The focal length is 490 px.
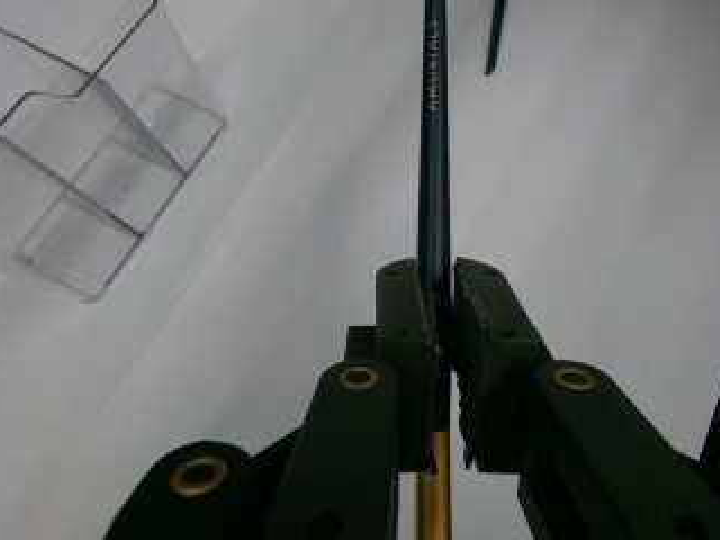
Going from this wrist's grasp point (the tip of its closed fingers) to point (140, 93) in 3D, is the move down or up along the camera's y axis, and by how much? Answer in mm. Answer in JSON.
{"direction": "up", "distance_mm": 84}

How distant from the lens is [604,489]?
0.05 meters

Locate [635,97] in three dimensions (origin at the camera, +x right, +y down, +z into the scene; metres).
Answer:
(0.159, -0.099, 0.268)

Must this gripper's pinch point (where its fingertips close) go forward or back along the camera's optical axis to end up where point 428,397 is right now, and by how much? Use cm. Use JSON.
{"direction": "back", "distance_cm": 3.4}

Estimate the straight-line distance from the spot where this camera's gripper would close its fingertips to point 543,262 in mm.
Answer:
153

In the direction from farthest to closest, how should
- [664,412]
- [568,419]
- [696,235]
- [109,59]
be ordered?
1. [696,235]
2. [664,412]
3. [109,59]
4. [568,419]

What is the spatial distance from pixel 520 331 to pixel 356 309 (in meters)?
0.17

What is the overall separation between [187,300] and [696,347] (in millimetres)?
253

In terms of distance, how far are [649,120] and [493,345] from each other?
0.26 metres

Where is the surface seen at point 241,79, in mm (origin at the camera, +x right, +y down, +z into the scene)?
(-69, -113, 294)

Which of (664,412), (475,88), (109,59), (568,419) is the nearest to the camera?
(568,419)

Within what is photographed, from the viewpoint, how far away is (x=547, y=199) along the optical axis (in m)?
0.25

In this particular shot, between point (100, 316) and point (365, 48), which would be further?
point (365, 48)

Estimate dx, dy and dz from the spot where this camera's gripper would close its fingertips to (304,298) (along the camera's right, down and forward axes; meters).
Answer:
(-0.045, 0.008, 0.138)

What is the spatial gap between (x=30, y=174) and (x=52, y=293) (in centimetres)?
9.3

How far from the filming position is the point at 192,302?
254 mm

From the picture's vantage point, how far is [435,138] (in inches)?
3.85

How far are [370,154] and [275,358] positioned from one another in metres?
0.12

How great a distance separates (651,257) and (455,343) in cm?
20.1

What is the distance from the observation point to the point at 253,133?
28.1 cm

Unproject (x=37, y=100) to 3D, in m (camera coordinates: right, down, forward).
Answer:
(-0.113, -0.060, 0.178)

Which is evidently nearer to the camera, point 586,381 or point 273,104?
point 586,381

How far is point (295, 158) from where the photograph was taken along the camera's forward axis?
0.27 m

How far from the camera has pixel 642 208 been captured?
248 millimetres

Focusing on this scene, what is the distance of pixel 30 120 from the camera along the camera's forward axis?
18.0 centimetres

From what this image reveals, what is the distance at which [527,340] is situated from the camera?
0.242 ft

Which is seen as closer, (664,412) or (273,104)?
(664,412)
